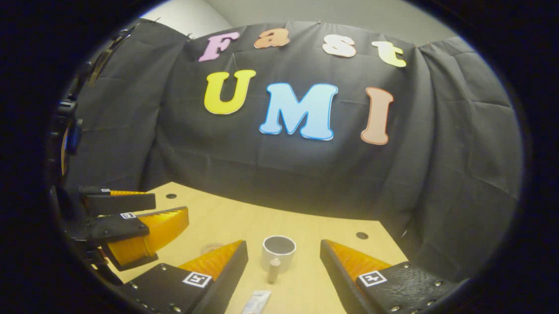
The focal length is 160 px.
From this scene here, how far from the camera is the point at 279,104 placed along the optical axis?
0.753 m

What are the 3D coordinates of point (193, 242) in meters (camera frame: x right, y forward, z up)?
(-0.262, 0.360, -0.282)

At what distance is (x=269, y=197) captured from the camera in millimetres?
784

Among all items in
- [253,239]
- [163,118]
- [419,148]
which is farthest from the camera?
[163,118]

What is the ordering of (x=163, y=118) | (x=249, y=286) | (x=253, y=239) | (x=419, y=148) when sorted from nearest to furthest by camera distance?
(x=249, y=286) < (x=253, y=239) < (x=419, y=148) < (x=163, y=118)

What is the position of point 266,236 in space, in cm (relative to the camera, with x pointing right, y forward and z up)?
(-4.7, 47.1, -29.7)

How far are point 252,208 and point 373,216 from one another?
0.624 meters

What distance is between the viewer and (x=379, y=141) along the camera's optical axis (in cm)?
65.0

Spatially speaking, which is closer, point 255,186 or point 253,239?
point 253,239

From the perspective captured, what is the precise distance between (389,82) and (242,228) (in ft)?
3.440

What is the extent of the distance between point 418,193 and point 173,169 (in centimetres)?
145.6

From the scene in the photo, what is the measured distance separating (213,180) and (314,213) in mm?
589

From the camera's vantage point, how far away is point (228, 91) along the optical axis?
81.3 centimetres

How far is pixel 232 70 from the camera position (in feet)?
2.641

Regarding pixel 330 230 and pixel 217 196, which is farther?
pixel 217 196

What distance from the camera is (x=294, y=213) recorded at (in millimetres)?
662

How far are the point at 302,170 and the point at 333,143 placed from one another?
0.208 meters

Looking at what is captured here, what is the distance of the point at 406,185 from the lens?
0.628 m

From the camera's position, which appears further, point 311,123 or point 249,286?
point 311,123

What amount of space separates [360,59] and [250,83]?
64.5 centimetres

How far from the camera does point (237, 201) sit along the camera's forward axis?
698mm

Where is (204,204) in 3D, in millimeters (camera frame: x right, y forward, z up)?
(-325, 606, -227)

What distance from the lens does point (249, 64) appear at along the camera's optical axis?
2.582 ft
